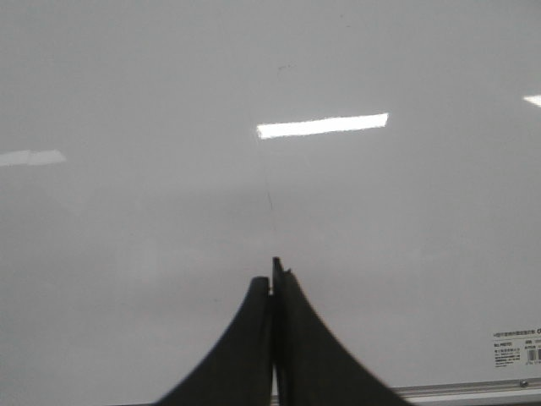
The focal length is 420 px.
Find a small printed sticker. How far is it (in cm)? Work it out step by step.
Location: (514, 347)
Opposite edges: (516, 331), (519, 365)
Size in the image = √((519 − 516)² + (365 − 331)²) = 34 px
Actual size ≈ 2.6 cm
Distance = focal length × actual size / size in the image = 420 × 2.6 / 34 = 32.1 cm
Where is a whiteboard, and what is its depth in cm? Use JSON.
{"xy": [128, 253], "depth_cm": 31.4}
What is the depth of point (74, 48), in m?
0.303
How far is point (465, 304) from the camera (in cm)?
30.6
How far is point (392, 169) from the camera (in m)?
0.299
